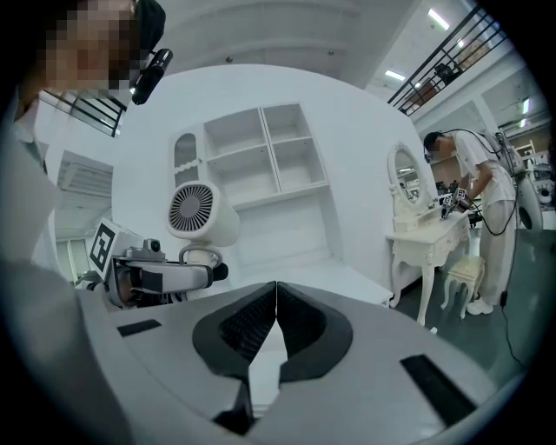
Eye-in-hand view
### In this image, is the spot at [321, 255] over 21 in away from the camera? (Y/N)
Y

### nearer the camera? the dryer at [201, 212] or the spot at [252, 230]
the dryer at [201, 212]

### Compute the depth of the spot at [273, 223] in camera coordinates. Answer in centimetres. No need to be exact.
97 cm

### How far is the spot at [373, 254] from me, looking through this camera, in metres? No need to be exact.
0.98 m

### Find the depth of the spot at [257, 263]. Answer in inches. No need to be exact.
38 in

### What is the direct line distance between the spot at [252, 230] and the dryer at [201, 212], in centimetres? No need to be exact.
85 cm

